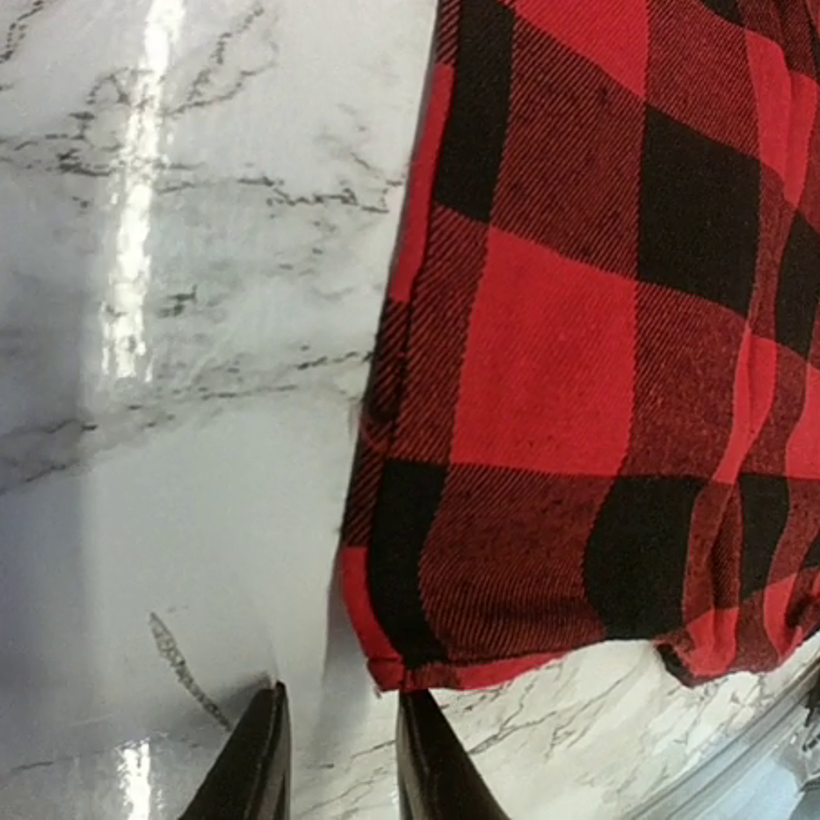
The gap between the jaw tips and the plaid shirt at 635,412 is about 0.078 m.
